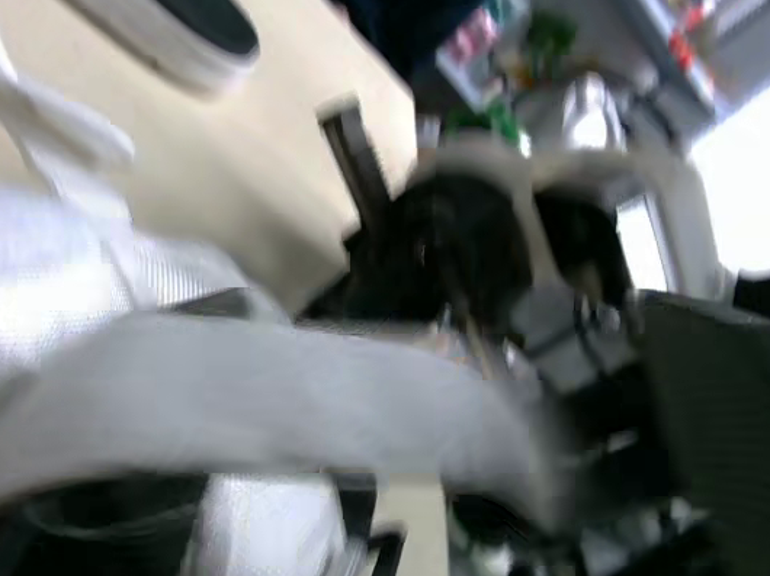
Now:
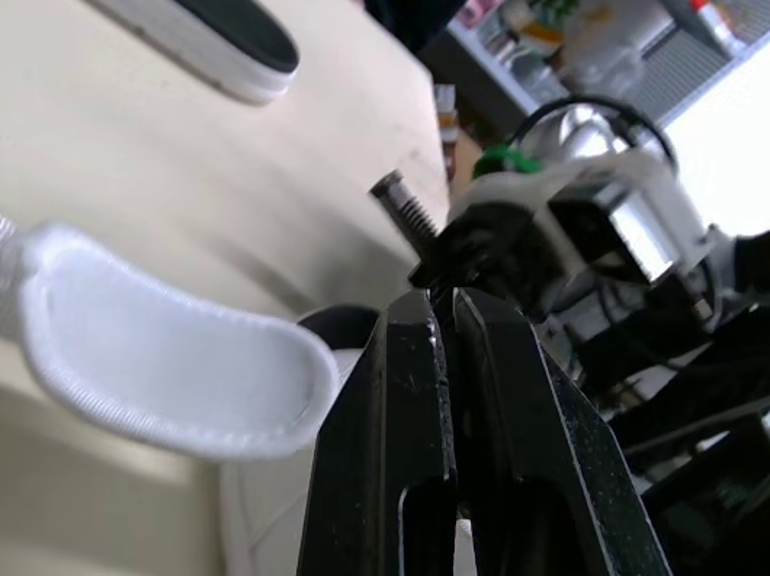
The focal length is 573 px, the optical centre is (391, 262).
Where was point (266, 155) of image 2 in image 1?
[202, 148]
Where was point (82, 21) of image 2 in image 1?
out of view
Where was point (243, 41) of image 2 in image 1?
[186, 14]
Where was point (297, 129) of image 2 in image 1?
[247, 126]
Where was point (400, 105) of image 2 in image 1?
[374, 120]
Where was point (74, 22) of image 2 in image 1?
out of view
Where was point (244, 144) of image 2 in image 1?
[176, 131]
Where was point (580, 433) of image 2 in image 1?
on the gripper
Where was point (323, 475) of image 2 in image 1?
on the gripper
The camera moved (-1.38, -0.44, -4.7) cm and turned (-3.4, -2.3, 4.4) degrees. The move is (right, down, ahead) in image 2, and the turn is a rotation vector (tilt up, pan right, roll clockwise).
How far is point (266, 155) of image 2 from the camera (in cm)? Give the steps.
Match in image 1: (202, 148)
Lens distortion: small
With the camera's turn undone = (202, 148) rotated by (3.4, 2.3, -4.4) degrees = (215, 128)
Disparity in x = 215 - 266 = -51 px
Pixels from centre = 215 - 391 = -176 px
Depth = (focal length * move right - pixels from centre * move ahead) / disparity = (573 * (-1.38) - (-176) * (-4.7)) / (-51) = (-790.74 - 827.2) / (-51) = -1617.94 / (-51) = 31.7 cm
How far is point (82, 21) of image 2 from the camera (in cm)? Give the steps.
Match in image 1: out of view, so can't triangulate
Depth ~ 26.7 cm
